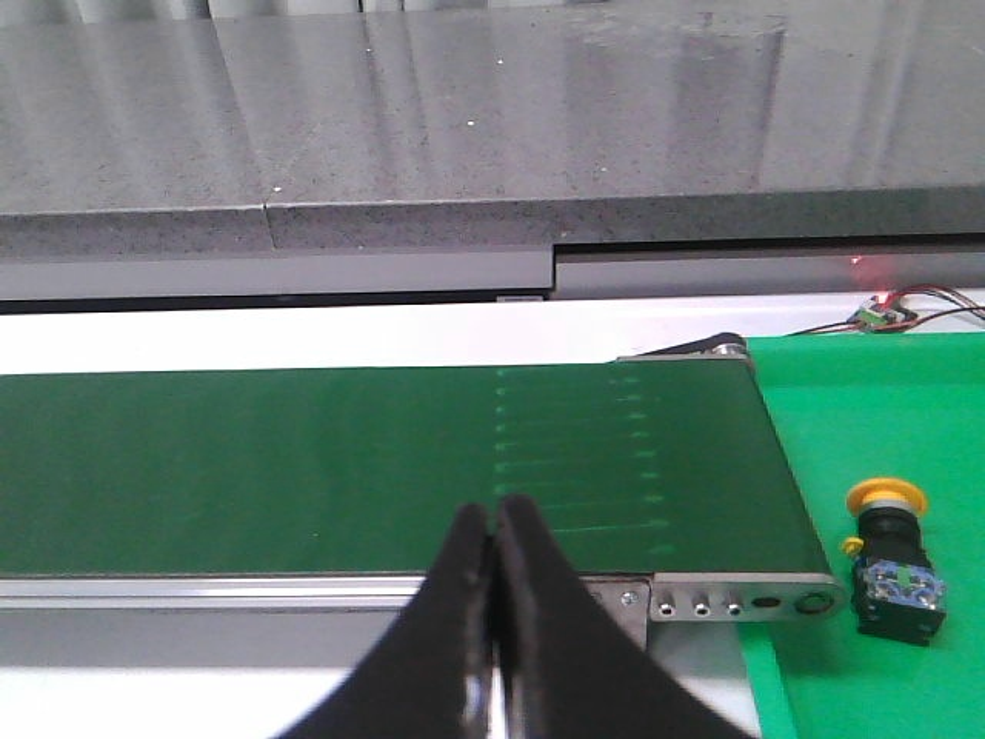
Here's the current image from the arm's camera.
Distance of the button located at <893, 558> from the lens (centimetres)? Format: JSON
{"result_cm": 36.7}
